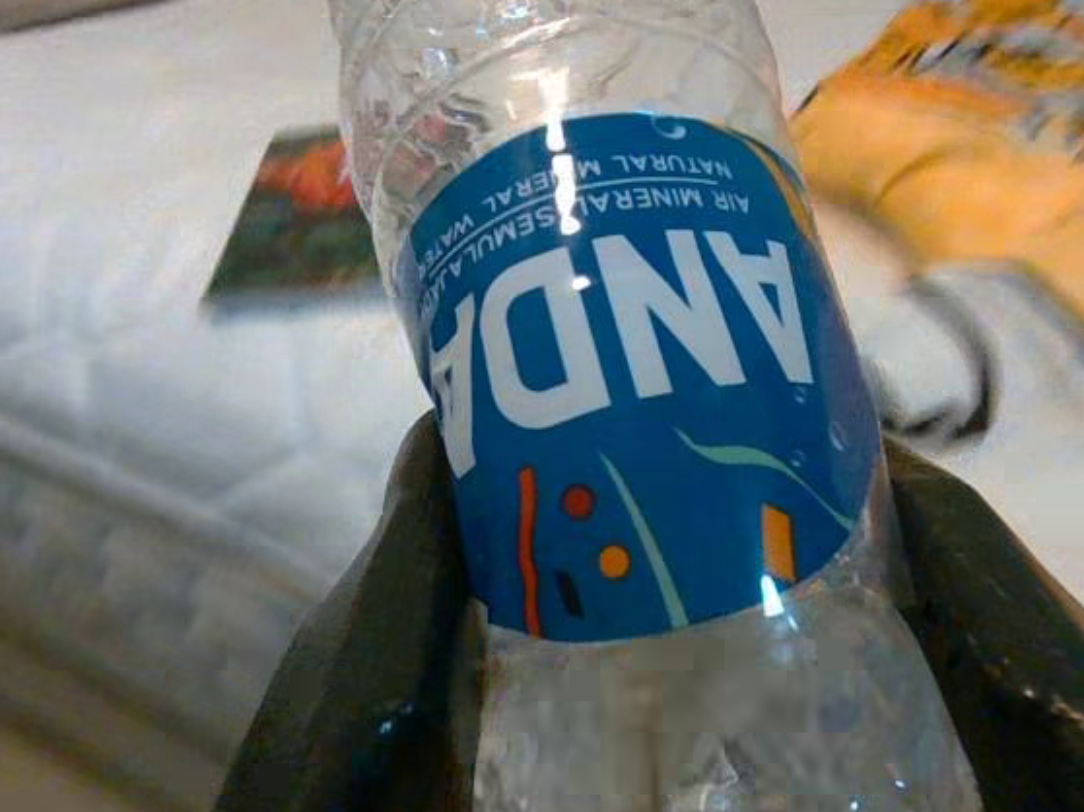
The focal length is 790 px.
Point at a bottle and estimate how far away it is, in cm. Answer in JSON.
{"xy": [741, 589], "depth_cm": 6.4}
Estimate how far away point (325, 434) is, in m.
0.35
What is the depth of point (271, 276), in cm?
40.5
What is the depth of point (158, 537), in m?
0.41
